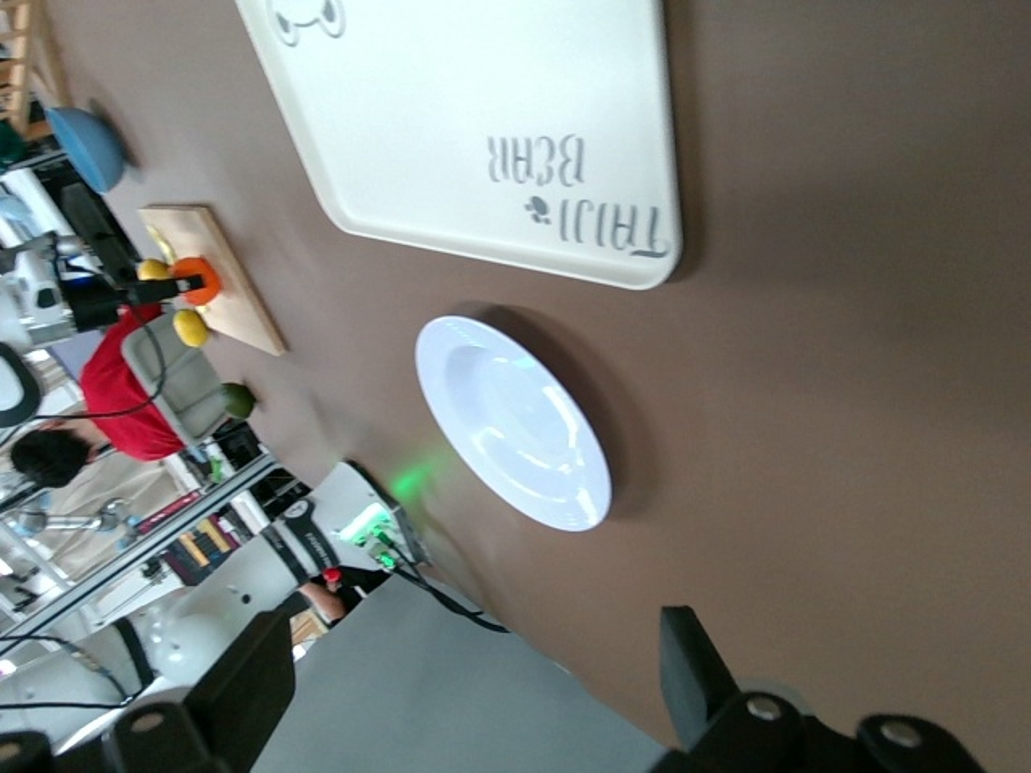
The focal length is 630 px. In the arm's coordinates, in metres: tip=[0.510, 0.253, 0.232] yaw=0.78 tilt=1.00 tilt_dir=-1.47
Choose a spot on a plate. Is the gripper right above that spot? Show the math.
Plate: at (509, 419)
Where the gripper would land: (852, 247)
Offset right in the picture ≈ -0.204 m
Offset up in the picture ≈ -0.278 m
Picture right, in the arm's axes = (cos(yaw), sin(yaw)) = (cos(0.78), sin(0.78)) = (0.711, 0.703)
Picture up, in the arm's axes = (-sin(yaw), cos(yaw)) = (-0.703, 0.711)
Move = offset right × picture right + offset up × picture up = -0.204 × (0.711, 0.703) + (-0.278) × (-0.703, 0.711) = (0.050, -0.341) m
Target = tip + move = (0.510, 0.253) + (0.050, -0.341) = (0.560, -0.088) m
Distance to move = √(0.050² + (-0.341)²) = 0.345 m
Lined up (within 0.02 m)? 0.345 ≥ 0.02, so no
